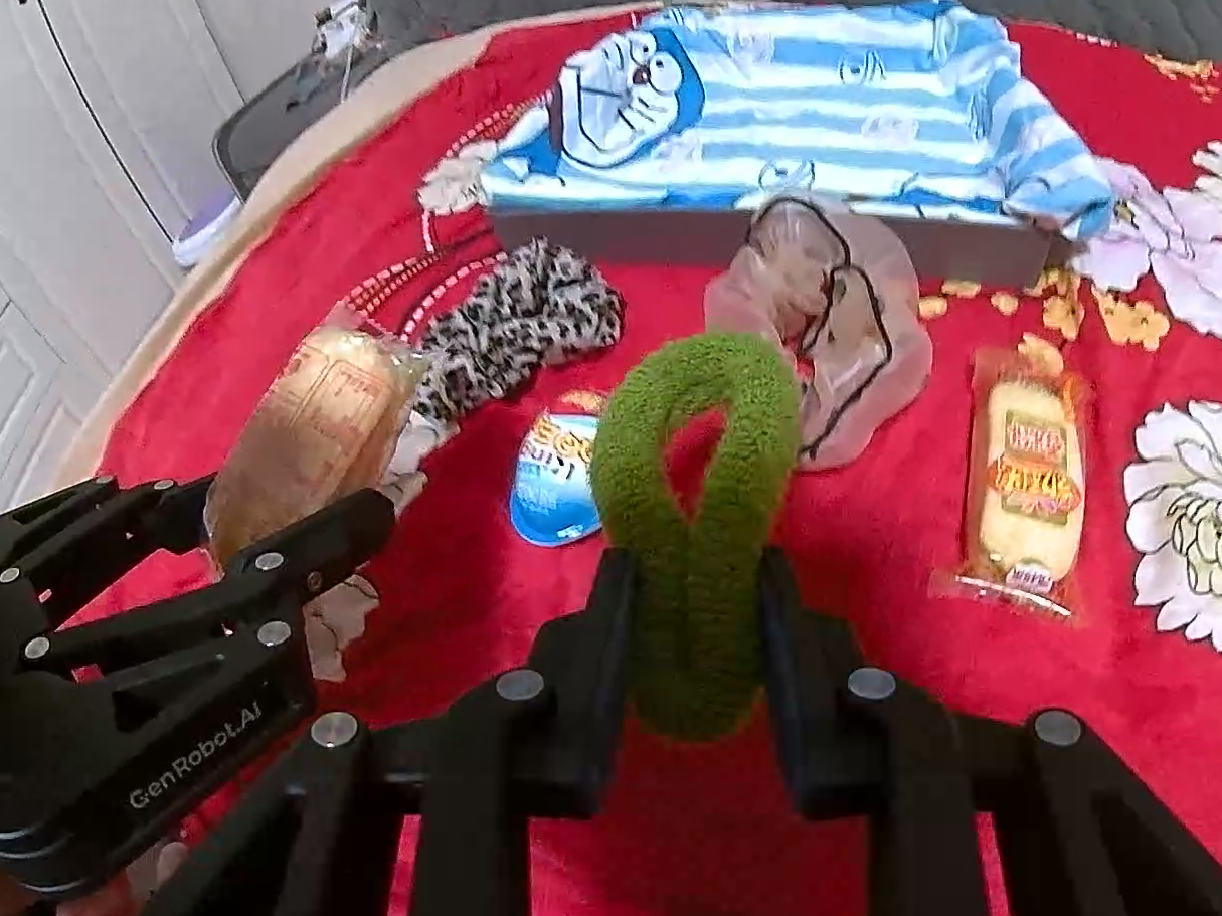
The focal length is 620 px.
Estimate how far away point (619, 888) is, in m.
0.150
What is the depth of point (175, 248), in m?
0.891
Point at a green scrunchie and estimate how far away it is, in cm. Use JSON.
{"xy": [695, 646], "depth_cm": 11.2}
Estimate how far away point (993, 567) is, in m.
0.174
